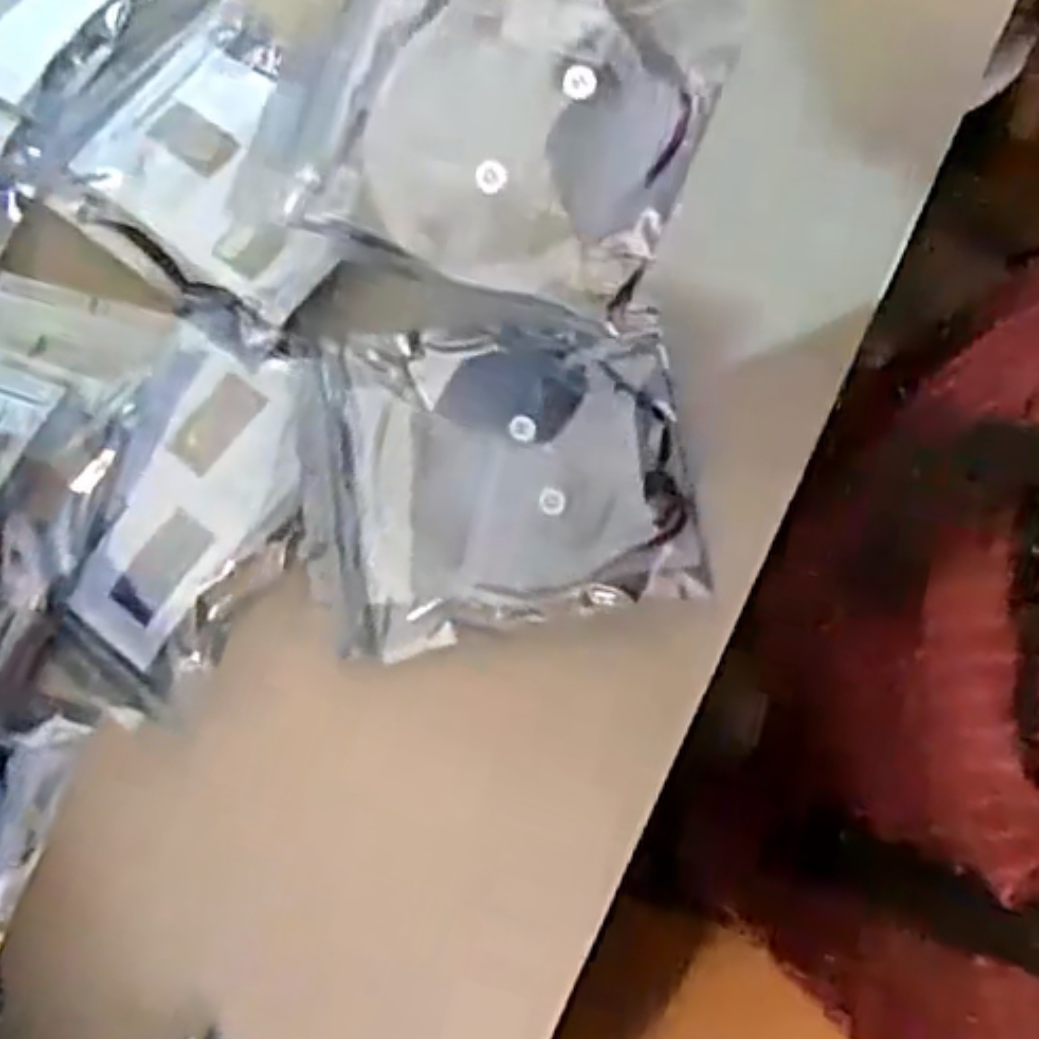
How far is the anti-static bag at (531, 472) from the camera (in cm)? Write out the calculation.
Opposite edges: (302, 501), (694, 501)
Actual size ≈ 15.0 cm
Size in the image = 694 - 302 = 392 px
Focal length ≈ 1240 px
Depth = focal length × actual size / size in the image = 1240 × 15.0 / 392 = 47.4 cm
